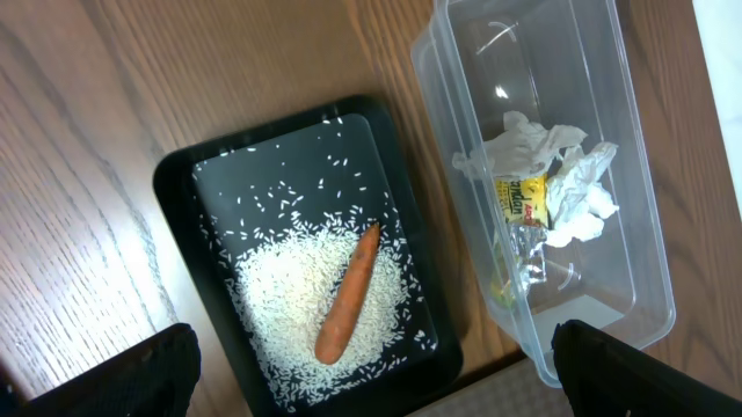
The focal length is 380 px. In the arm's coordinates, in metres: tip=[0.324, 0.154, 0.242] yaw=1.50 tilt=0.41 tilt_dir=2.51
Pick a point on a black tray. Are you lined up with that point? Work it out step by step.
Black tray: at (202, 180)
Going straight down, the gripper lands at: (308, 215)
Offset right in the picture ≈ -0.088 m
Offset up in the picture ≈ 0.032 m
Picture right, in the arm's axes = (cos(yaw), sin(yaw)) = (cos(1.50), sin(1.50)) = (0.071, 0.997)
Picture up, in the arm's axes = (-sin(yaw), cos(yaw)) = (-0.997, 0.071)
Move = offset right * picture right + offset up * picture up = -0.088 * (0.071, 0.997) + 0.032 * (-0.997, 0.071) = (-0.038, -0.085) m
New position = tip + move = (0.324, 0.154) + (-0.038, -0.085) = (0.286, 0.069) m
Distance to move = sqrt((-0.038)^2 + (-0.085)^2) = 0.093 m
Lined up (within 0.02 m)? 0.093 >= 0.02, so no
